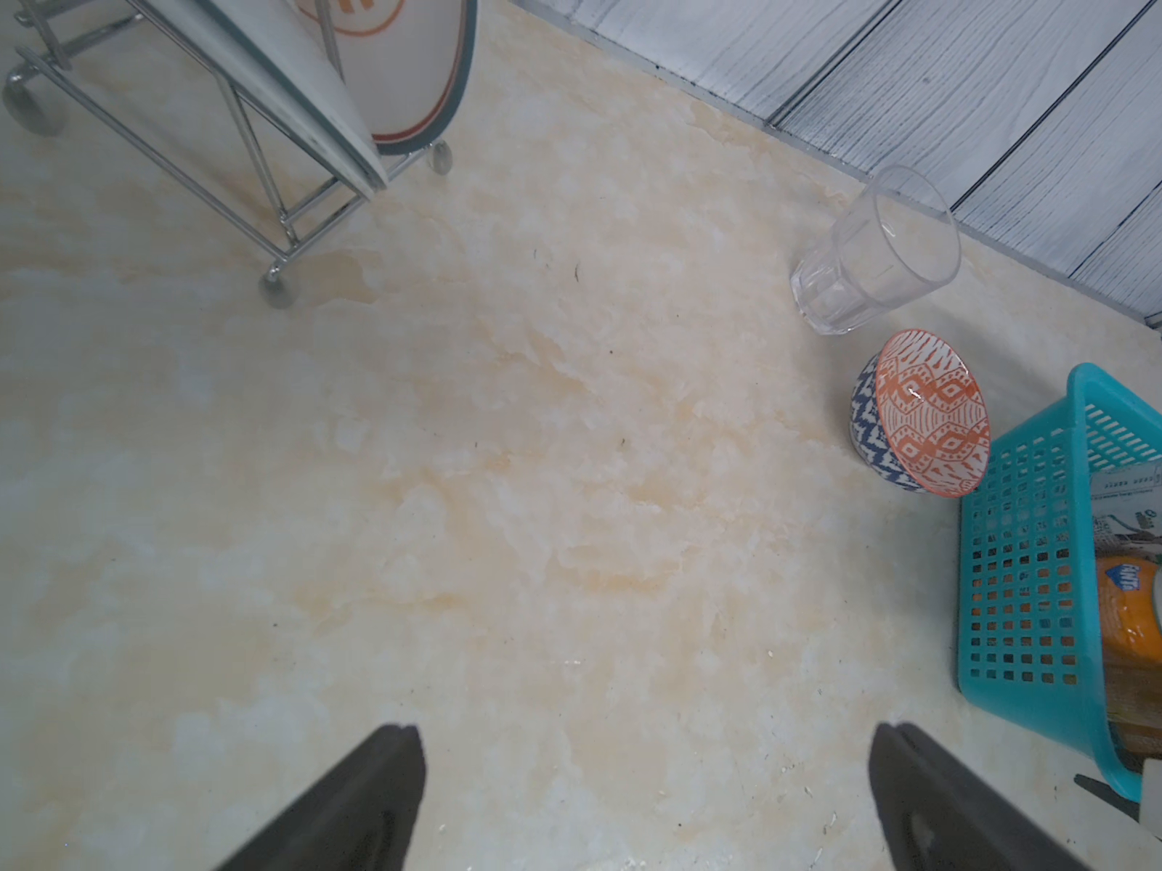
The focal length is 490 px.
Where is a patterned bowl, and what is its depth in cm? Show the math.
Pixel: (918, 401)
Endpoints: (909, 489), (936, 336)
Span in the image = sqrt((936 - 909)**2 + (489 - 336)**2) = 155 px
True span ~ 11.1 cm
Distance from the camera = focal length * true span / span in the image = 490 * 11.1 / 155 = 35.1 cm
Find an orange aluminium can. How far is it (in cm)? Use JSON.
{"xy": [1150, 621], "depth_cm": 31.0}
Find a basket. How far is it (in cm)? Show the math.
Pixel: (1030, 609)
Endpoints: (1035, 732), (1101, 369)
Span in the image = sqrt((1101 - 1035)**2 + (732 - 369)**2) = 369 px
True span ~ 25.2 cm
Distance from the camera = focal length * true span / span in the image = 490 * 25.2 / 369 = 33.5 cm
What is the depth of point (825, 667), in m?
0.324
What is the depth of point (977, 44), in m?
0.381
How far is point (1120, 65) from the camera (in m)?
0.394
